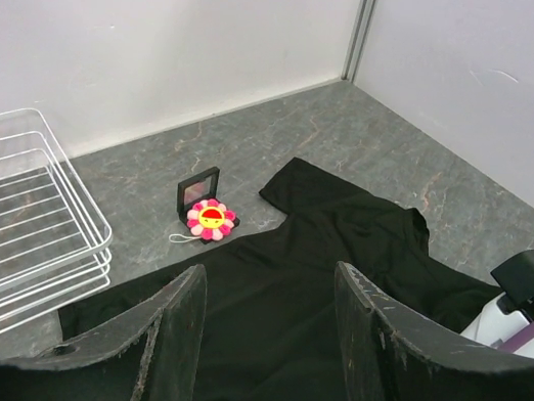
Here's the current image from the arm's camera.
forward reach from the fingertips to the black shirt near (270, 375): 3 inches.
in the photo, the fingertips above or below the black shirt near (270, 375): Above.
